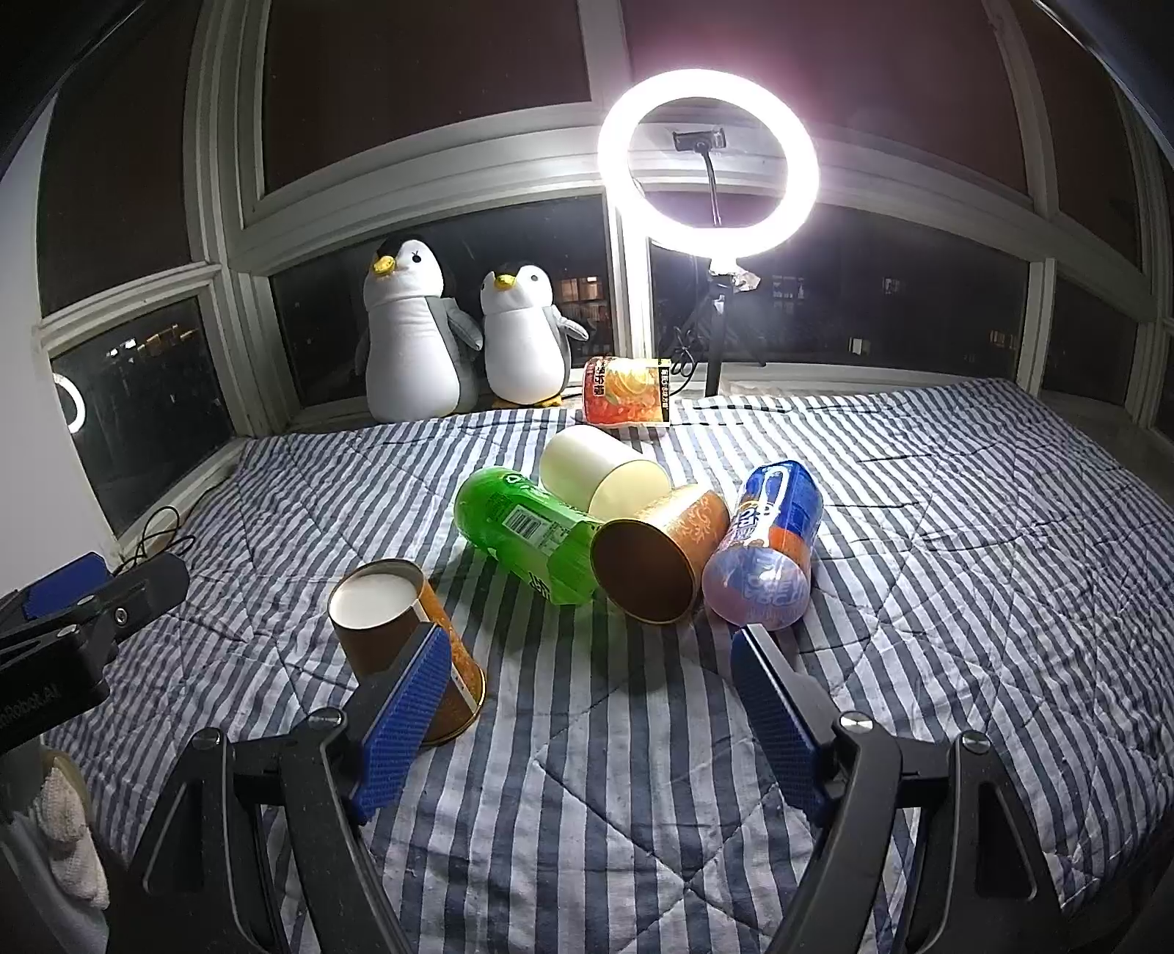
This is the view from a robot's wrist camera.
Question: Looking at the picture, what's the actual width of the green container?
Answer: 5.7 cm

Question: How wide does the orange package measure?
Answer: 9.4 cm

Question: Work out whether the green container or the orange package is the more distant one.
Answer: the orange package

